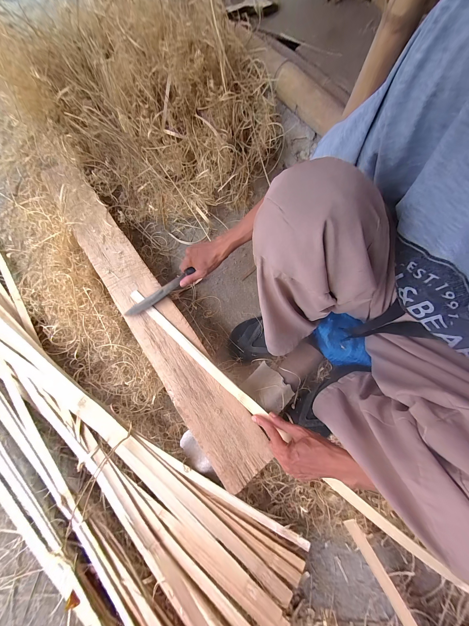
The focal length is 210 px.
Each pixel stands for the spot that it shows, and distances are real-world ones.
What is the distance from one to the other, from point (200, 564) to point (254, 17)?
1418mm

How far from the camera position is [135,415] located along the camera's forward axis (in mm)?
535

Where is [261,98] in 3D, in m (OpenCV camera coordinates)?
(0.082, -0.655, 0.639)

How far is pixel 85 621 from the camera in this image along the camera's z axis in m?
0.454

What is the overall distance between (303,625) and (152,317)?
0.760 m

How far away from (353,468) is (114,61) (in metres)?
1.122

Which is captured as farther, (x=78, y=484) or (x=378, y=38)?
(x=78, y=484)

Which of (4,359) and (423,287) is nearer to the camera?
(423,287)

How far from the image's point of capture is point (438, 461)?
179 mm

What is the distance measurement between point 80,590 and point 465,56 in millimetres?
995

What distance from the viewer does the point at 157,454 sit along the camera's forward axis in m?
0.484

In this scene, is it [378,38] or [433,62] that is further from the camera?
[378,38]

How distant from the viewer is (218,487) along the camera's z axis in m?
0.464

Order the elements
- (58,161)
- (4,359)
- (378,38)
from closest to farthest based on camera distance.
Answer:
(378,38) → (4,359) → (58,161)

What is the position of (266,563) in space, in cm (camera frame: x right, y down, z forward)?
(6.4, 49.4, 41.4)

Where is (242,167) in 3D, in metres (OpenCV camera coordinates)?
(0.026, -0.457, 0.659)

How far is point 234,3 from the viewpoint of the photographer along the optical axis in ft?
2.168

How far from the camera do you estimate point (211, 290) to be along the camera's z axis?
0.660 metres

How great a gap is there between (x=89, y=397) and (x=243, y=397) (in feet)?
1.272

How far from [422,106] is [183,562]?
776 mm

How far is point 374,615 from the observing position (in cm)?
45.4

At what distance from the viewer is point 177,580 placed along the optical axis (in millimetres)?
418

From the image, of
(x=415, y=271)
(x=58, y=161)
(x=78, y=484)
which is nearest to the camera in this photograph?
(x=415, y=271)
